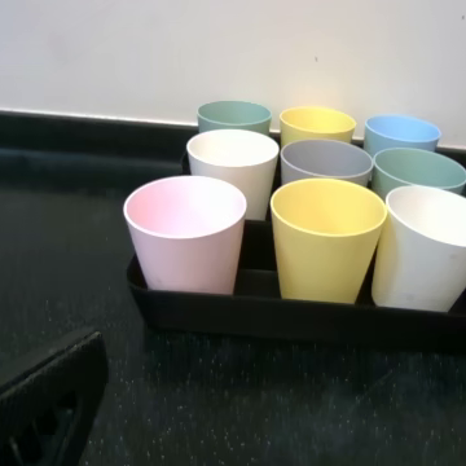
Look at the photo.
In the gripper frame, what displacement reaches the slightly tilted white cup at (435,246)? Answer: Move the gripper 3.2 in to the right, 1.7 in down and 6.2 in forward.
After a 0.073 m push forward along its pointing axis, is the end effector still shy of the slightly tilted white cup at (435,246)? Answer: Yes.
